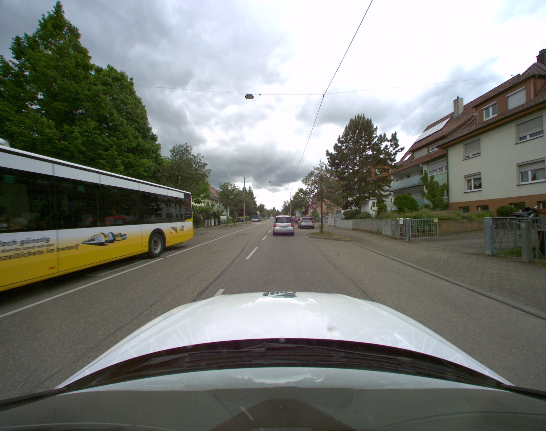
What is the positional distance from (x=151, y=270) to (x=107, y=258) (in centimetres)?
114

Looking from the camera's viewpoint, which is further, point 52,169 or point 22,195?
point 22,195

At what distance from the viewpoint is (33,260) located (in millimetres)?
3967

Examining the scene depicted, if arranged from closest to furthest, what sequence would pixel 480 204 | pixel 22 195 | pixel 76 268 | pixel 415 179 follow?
pixel 76 268 → pixel 22 195 → pixel 480 204 → pixel 415 179

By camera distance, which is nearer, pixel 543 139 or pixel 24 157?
pixel 24 157

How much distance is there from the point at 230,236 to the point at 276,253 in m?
8.31

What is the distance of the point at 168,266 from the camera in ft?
21.4

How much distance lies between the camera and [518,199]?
14.3 m

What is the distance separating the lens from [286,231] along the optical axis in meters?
15.1

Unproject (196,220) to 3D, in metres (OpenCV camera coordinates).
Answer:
(-4.53, 0.35, 11.51)

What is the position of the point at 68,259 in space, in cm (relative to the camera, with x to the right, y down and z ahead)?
(-469, 101, 460)

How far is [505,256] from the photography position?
261 inches

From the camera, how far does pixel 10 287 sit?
11.8ft

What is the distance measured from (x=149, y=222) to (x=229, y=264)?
4257 mm

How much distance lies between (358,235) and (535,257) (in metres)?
8.63

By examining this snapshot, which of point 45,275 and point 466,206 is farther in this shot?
point 466,206

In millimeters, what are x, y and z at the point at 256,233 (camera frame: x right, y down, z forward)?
(-1855, 1701, 18416)

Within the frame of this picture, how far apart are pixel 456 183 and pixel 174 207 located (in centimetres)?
2362

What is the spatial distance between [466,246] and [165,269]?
1161cm

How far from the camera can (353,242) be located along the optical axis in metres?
11.6

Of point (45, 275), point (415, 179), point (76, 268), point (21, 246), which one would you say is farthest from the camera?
point (415, 179)

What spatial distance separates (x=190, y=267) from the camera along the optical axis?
20.8ft

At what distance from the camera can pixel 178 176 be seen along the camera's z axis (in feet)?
49.4
